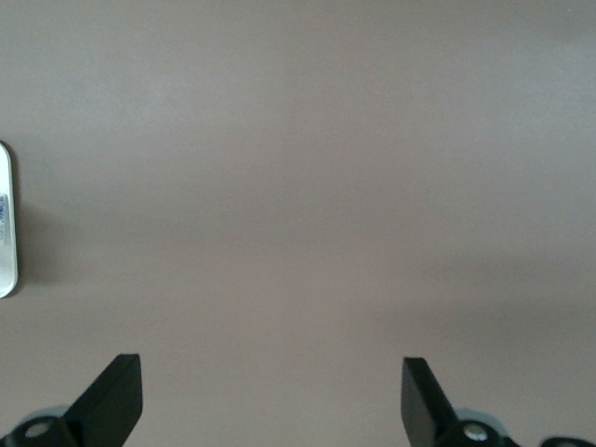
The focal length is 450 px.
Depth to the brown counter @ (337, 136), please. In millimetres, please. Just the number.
569
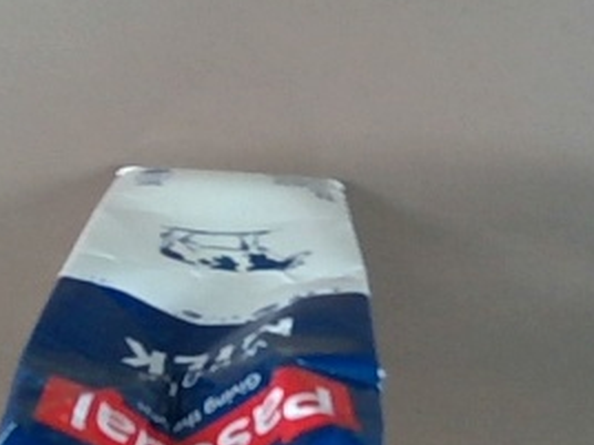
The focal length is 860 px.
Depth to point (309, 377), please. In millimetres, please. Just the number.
137
